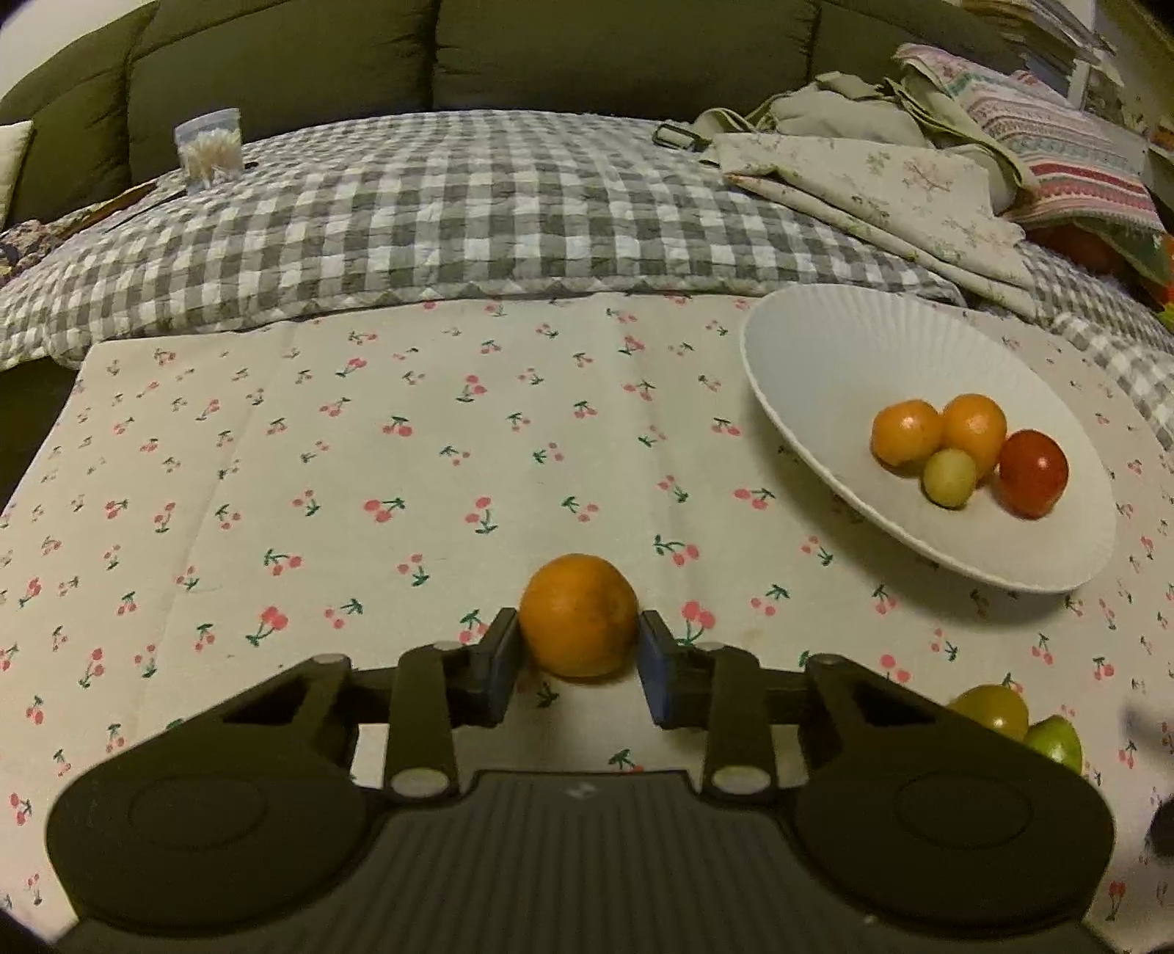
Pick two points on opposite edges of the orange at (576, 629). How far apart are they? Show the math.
True size ≈ 3.7 cm
Edges: (572, 681), (583, 554)
Size in pixels = √((583 - 572)² + (681 - 554)²) = 127 px
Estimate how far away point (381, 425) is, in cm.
24.2
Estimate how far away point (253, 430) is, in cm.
24.1
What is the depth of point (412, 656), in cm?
9.9
